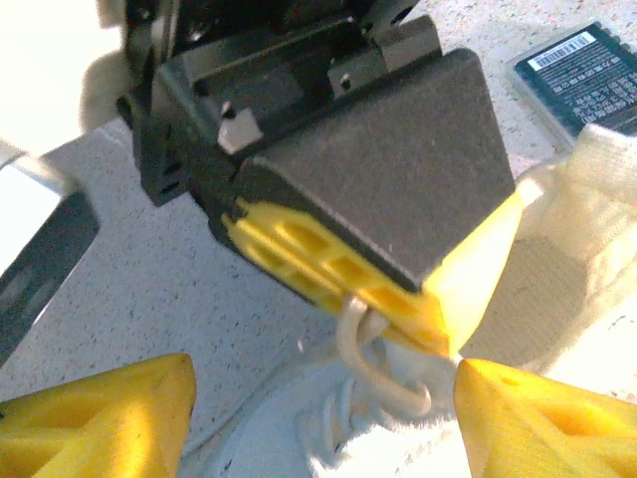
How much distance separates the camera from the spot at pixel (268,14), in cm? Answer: roughly 7.6cm
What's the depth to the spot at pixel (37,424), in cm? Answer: roughly 6.4cm
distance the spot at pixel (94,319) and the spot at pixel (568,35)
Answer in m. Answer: roughly 0.400m
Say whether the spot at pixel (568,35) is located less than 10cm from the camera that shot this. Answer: no
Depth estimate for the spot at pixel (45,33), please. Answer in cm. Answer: roughly 7.2cm
